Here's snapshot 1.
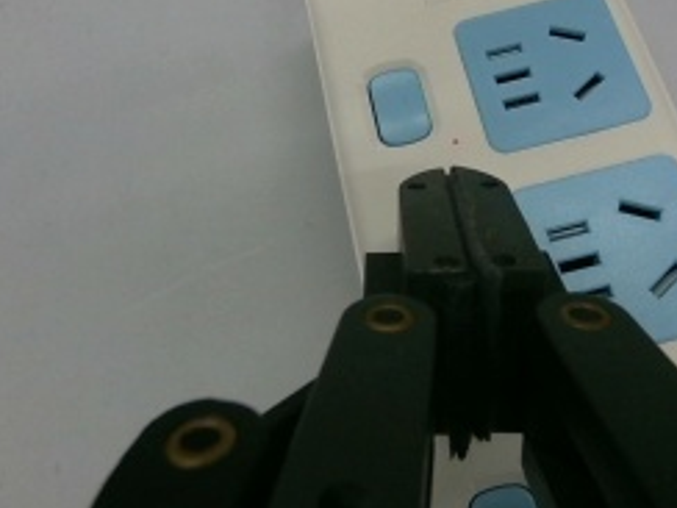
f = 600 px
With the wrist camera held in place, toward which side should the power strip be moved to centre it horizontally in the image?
left
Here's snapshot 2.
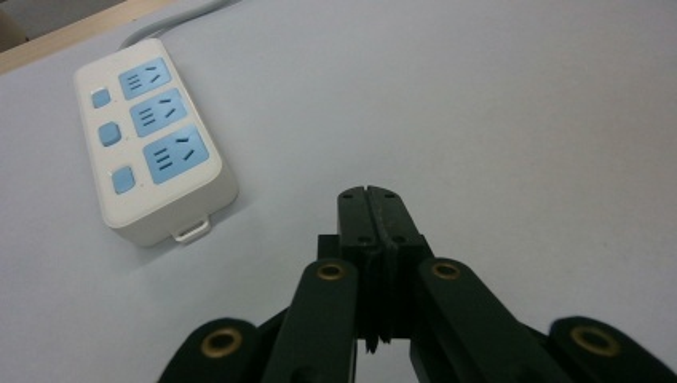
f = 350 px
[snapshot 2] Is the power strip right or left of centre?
left
